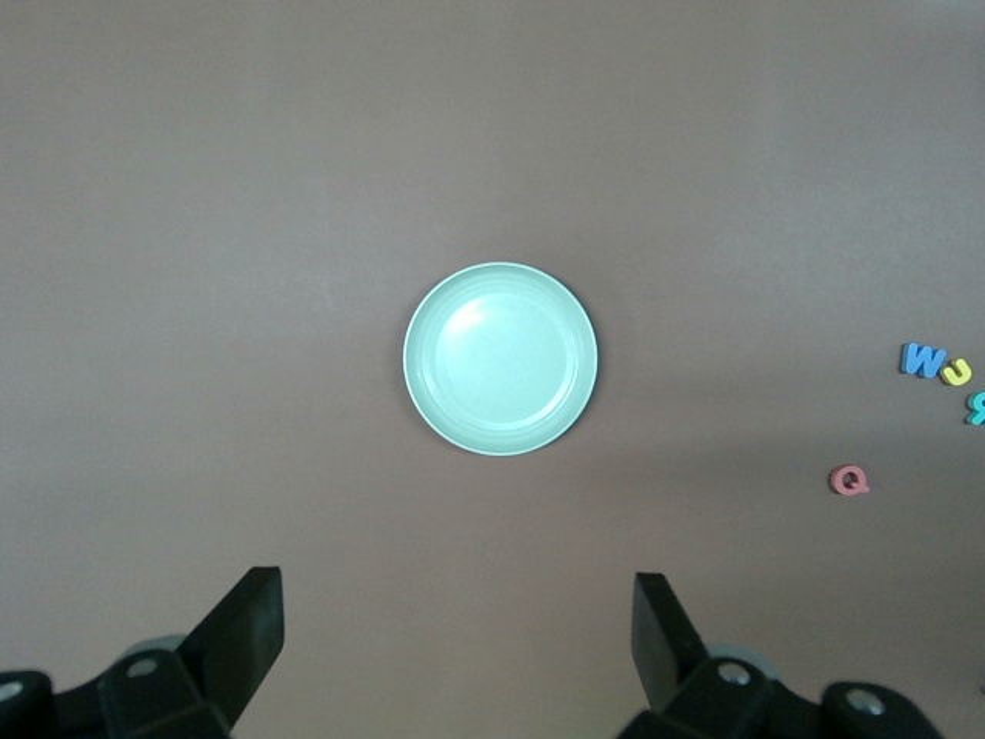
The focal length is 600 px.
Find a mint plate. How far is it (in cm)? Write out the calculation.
Location: (502, 357)
Edges: (402, 359), (597, 359)
Size in the image = 597 − 402 = 195 px
True size ≈ 20.1 cm
Depth = focal length × true size / size in the image = 600 × 20.1 / 195 = 61.8 cm
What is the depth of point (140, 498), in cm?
67.0
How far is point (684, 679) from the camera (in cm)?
11.3
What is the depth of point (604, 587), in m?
0.658
